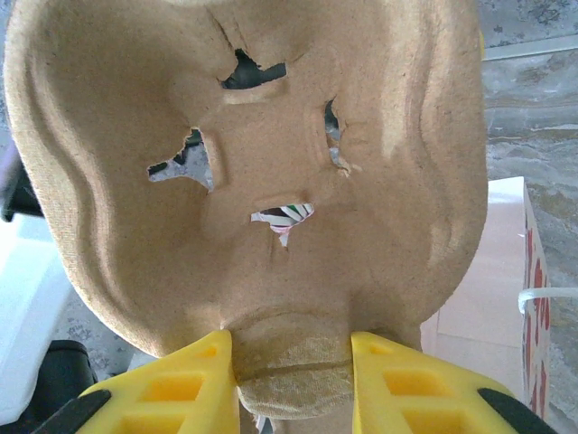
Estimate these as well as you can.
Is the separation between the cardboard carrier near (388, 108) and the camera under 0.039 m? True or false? False.
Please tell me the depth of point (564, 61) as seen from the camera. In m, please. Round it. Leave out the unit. 0.45
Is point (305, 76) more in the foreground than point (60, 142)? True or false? False.
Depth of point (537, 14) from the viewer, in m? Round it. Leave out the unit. 0.46
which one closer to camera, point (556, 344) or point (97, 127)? point (97, 127)
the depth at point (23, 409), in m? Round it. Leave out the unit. 0.26
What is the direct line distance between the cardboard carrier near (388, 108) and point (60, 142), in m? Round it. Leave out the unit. 0.08
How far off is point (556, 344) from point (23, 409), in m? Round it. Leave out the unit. 0.48
